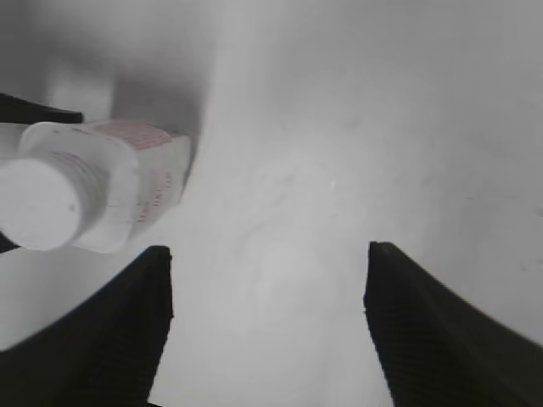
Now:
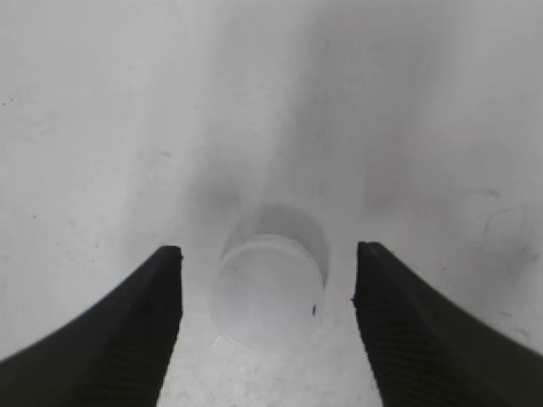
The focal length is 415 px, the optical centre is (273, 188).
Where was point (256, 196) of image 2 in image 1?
[430, 114]
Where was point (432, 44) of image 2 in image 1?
out of view
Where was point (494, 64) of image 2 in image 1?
out of view
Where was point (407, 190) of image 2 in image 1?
[518, 120]
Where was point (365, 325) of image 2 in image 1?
on the gripper
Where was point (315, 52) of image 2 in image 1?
[483, 34]
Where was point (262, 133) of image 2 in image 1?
[441, 78]
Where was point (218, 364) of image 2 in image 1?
[389, 202]
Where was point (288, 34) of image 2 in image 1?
[469, 21]
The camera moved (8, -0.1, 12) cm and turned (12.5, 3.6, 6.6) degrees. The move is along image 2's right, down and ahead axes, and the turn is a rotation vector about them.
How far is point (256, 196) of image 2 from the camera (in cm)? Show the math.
Match in image 1: (430, 114)
Lens distortion: small
With the camera's turn undone = (430, 114) rotated by (-12.5, -3.6, -6.6) degrees = (394, 190)
Disparity in x = 394 − 256 = 138 px
Pixels from centre = 394 − 273 = 121 px
Depth = (focal length × move right − pixels from centre × move ahead) ÷ disparity = (415 × 8 − 121 × 12) ÷ 138 = (3320 − 1452) ÷ 138 = 1868 ÷ 138 = 13.5 cm
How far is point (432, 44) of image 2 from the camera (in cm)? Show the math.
Match in image 1: out of view, so can't triangulate
Estimated depth ≈ 13.0 cm
